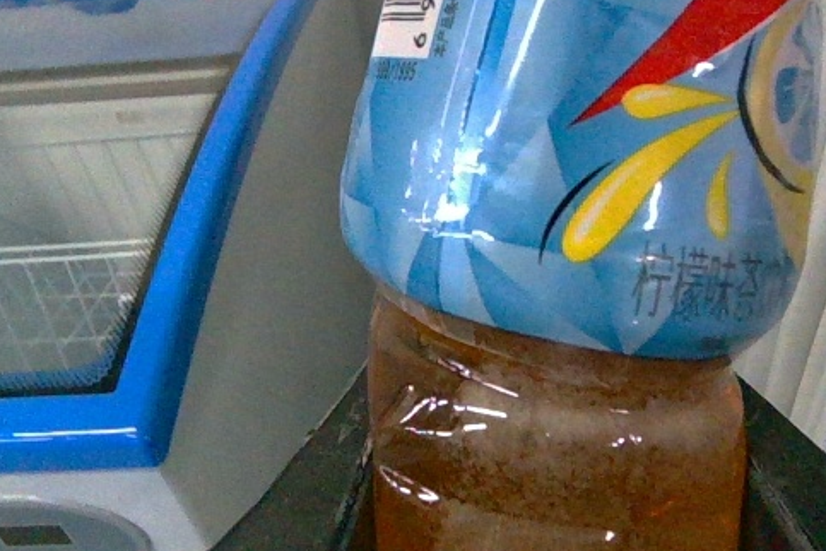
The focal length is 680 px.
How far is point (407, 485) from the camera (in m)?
0.07
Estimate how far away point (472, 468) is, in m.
0.07
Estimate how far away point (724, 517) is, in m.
0.07
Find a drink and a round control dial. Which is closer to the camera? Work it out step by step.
Drink: pixel (582, 125), depth ≈ 6.3 cm
Round control dial: pixel (35, 536), depth ≈ 41.0 cm
Depths: 6.3 < 41.0
Closer: drink
